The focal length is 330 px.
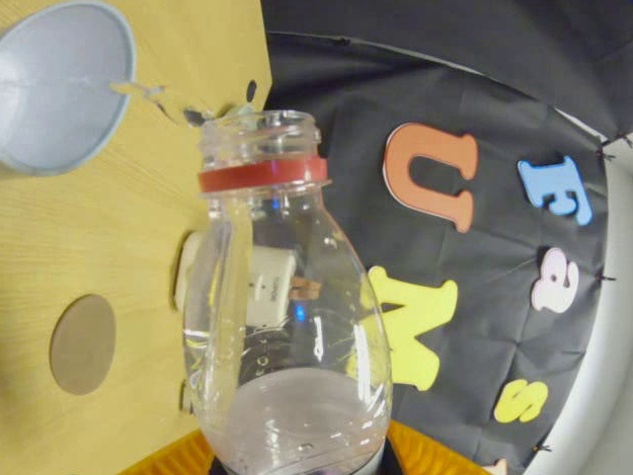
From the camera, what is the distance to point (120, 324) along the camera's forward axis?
342 mm

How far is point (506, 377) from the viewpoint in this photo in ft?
3.006

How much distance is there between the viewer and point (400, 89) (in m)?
0.924

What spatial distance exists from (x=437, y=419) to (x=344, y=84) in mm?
1209

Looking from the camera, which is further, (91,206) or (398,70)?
(398,70)

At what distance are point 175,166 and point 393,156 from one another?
0.624 meters

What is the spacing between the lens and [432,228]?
89.2 centimetres

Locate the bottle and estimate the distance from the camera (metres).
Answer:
(286,323), 0.077 metres

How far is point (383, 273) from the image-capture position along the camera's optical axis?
2.757 ft

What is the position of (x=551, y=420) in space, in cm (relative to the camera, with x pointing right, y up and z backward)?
(106.2, -84.5, -96.3)

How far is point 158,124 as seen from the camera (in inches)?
14.60

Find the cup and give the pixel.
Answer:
[22, 99]

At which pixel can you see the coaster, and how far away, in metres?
[83, 344], 0.266 metres

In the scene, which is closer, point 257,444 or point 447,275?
point 257,444

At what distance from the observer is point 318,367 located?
0.252 feet

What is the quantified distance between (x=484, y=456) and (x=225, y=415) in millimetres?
1367

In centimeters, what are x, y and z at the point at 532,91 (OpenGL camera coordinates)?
(81.8, 69.8, -96.1)

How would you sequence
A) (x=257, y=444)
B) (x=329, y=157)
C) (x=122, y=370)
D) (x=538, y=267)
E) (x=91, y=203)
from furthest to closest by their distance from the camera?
(x=538, y=267) > (x=329, y=157) > (x=122, y=370) > (x=91, y=203) > (x=257, y=444)

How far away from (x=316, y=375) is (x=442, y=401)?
3.341 ft

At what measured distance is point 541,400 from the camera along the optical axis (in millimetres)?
953
